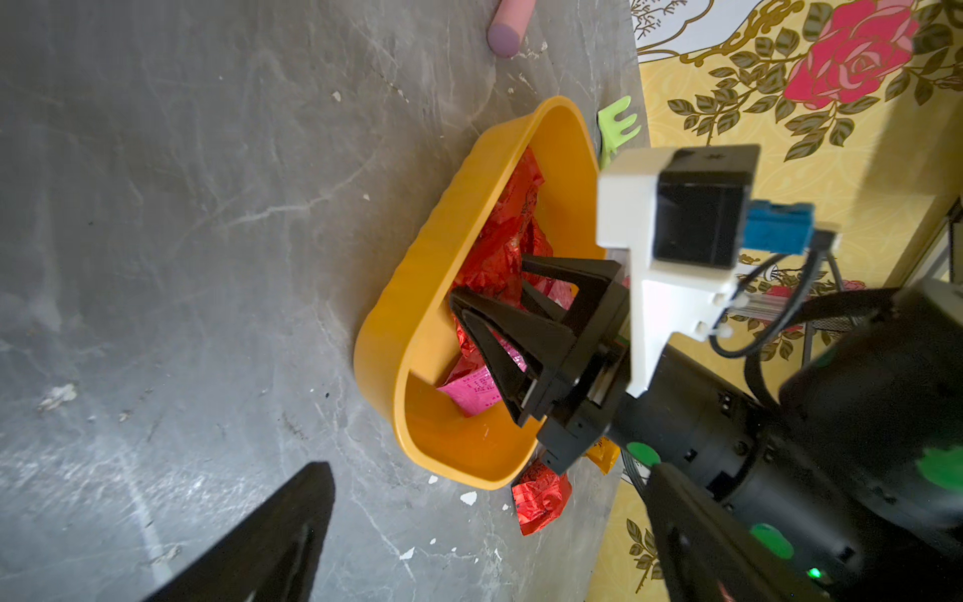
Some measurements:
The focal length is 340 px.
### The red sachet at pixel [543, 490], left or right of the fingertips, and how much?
right: 7 cm

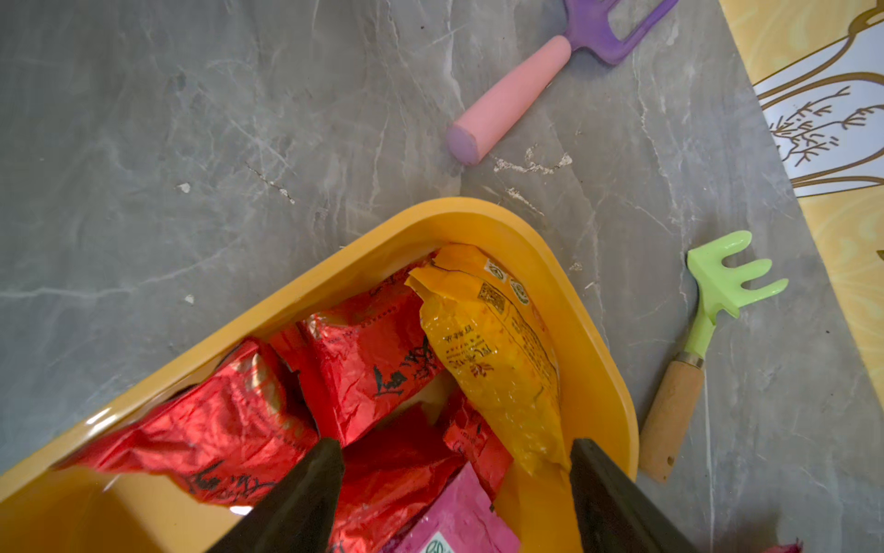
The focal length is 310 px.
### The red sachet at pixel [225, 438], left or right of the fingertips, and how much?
left: 8 cm

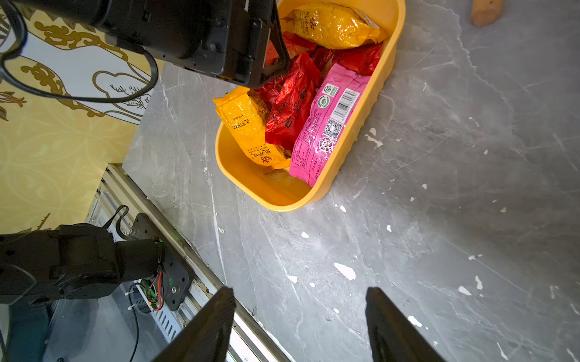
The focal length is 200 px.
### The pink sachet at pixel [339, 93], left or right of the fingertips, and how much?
right: 5 cm

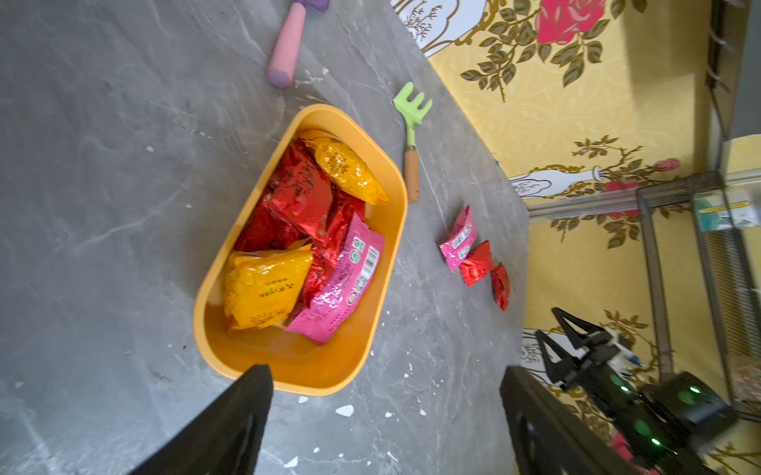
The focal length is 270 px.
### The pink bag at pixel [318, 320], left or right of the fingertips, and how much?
left: 7 cm

